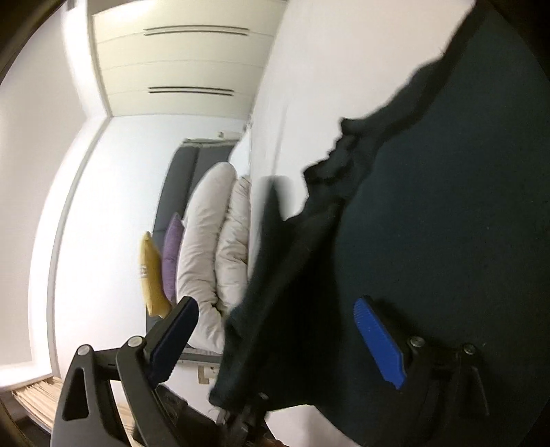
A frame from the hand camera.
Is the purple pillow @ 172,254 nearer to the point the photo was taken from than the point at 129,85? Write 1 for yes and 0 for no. 1
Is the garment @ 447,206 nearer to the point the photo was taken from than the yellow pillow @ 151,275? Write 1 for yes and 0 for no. 1
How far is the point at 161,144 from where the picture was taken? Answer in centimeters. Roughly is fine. The depth is 197 cm.
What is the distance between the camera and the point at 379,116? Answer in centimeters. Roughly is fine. 13 cm.
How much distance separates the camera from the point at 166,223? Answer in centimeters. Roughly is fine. Close to 154 cm.
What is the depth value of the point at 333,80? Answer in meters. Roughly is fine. It's about 0.22 m away.
